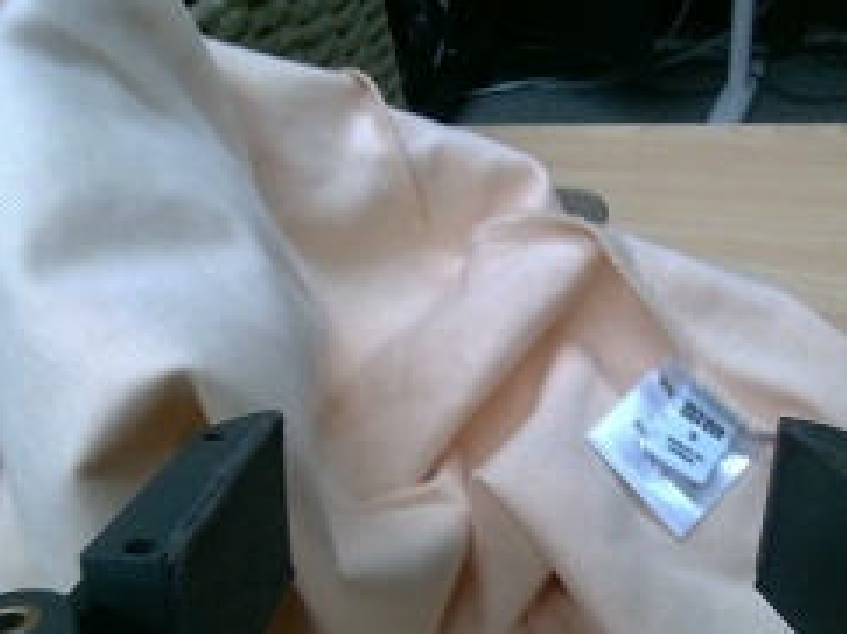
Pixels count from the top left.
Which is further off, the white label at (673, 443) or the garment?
the white label
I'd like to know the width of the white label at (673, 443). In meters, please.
0.03 meters
